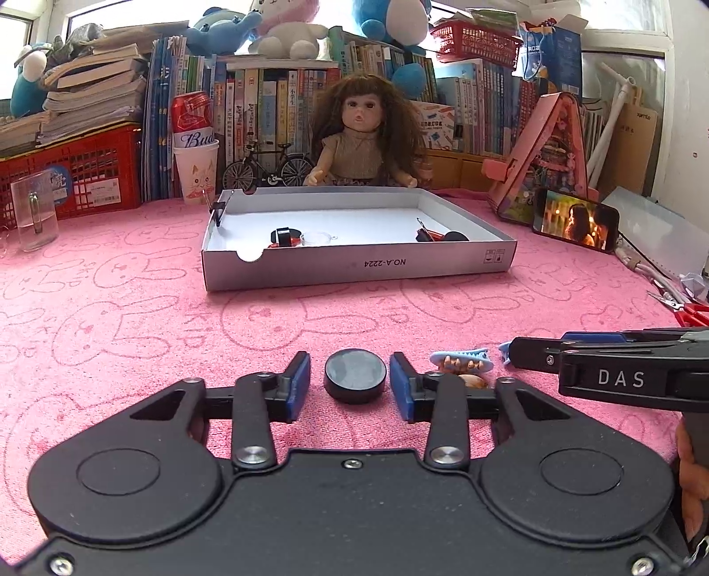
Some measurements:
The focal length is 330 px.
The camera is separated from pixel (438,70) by 26.6 inches.
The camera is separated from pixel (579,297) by 11.4 inches.
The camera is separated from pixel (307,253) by 10.0 inches.
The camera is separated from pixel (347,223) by 16.5 inches.
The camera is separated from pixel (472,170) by 25.8 inches.
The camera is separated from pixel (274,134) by 22.4 inches.
